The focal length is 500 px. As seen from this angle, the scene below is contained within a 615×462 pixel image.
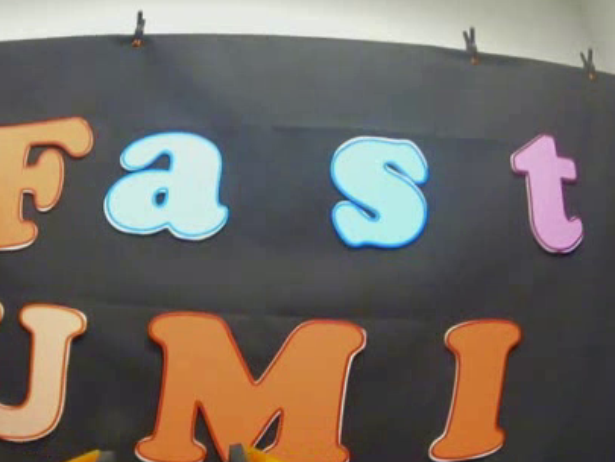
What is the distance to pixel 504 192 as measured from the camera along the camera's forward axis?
754mm

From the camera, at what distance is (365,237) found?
2.390 ft

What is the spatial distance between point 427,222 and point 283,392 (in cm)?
35.4

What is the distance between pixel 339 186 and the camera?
757mm

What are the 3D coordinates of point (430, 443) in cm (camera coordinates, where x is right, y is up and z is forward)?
(19.5, -33.5, 62.2)

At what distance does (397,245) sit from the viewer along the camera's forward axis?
2.379 ft

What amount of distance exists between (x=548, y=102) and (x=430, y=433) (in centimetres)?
66.9

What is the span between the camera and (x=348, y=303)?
696 millimetres

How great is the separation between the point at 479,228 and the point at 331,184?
248mm

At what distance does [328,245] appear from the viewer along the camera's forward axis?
72.4 centimetres

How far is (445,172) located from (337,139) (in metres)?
0.19

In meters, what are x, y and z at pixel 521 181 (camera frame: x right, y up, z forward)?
(0.366, 0.085, 0.760)

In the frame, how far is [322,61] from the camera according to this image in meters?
0.86

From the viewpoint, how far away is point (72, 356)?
62.9 cm

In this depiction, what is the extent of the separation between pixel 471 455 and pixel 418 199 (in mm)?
442

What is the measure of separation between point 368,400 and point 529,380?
250 millimetres

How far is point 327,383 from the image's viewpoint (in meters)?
0.66

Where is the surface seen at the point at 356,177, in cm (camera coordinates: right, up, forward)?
(7.9, 9.5, 76.5)
